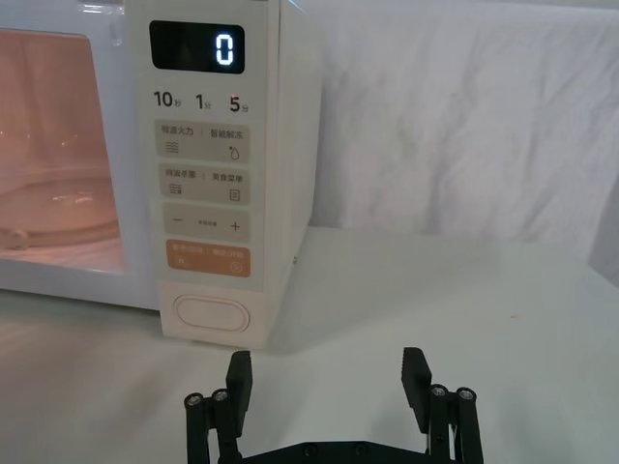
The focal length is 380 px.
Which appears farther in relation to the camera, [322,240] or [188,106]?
[322,240]

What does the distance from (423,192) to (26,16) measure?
50.5 cm

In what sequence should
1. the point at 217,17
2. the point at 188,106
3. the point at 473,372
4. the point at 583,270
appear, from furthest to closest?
the point at 583,270 → the point at 473,372 → the point at 188,106 → the point at 217,17

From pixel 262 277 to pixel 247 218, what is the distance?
44mm

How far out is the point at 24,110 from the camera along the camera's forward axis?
1.682 feet

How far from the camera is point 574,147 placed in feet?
1.766

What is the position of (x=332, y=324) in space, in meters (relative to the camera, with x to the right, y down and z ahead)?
(0.021, 0.081, 0.344)

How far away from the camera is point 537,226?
58.8 centimetres

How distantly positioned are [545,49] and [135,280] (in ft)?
1.844

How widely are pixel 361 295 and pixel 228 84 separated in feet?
0.821

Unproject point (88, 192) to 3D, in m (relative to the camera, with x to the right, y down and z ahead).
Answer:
(-0.261, -0.049, 0.448)

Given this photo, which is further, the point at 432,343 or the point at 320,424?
the point at 432,343

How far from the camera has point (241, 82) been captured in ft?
0.688

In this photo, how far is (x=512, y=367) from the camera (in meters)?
0.307

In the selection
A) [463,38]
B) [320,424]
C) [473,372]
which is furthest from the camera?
[463,38]

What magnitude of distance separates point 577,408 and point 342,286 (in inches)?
8.53

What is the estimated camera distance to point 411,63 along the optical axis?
0.517 meters

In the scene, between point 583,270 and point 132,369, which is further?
point 583,270

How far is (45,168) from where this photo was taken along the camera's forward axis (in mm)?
518

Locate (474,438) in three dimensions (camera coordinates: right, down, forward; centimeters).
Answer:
(5.7, 7.1, 13.1)

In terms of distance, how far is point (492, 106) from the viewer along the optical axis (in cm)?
52.9

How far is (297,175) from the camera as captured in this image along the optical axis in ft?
1.120

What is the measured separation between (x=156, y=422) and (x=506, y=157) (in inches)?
21.62
